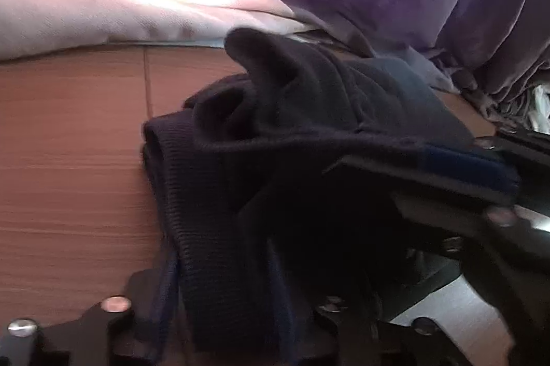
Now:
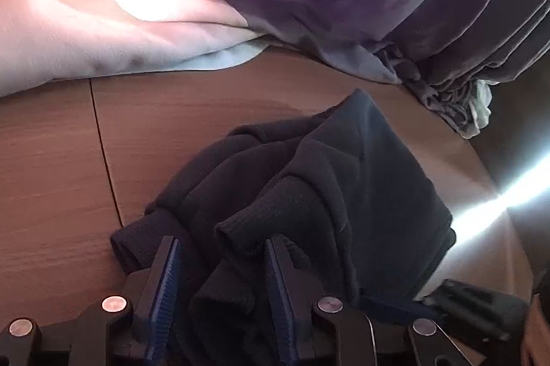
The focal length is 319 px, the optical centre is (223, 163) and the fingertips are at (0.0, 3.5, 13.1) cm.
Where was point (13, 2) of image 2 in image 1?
out of view
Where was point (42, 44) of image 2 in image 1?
[102, 4]
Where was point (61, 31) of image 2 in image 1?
out of view
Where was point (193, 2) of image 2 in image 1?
out of view
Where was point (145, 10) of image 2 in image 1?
out of view
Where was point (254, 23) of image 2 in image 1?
[300, 14]
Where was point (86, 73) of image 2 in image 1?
[140, 35]
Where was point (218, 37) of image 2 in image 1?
[266, 23]
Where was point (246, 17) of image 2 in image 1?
[293, 8]
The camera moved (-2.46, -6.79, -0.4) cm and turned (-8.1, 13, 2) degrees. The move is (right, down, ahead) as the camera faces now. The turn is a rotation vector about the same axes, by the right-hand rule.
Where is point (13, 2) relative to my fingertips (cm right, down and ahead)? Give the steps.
In image 1: out of view, so can't triangulate
Estimated depth ≈ 15.6 cm
Right of the camera ≈ -13.8 cm
Down from the camera ≈ -10.6 cm
Offset = (right, down, depth) - fingertips = (-13.8, -10.6, 15.6) - (0.0, 3.5, 13.1) = (-13.8, -14.1, 2.5) cm
Between the fingers? no
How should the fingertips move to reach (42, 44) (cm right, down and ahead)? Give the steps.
In image 1: (102, 4)
Lens distortion: too large to triangulate
Estimated depth ≈ 17.0 cm
Right of the camera ≈ -11.6 cm
Down from the camera ≈ -7.6 cm
Offset = (right, down, depth) - fingertips = (-11.6, -7.6, 17.0) - (0.0, 3.5, 13.1) = (-11.6, -11.1, 3.9) cm
Between the fingers? no
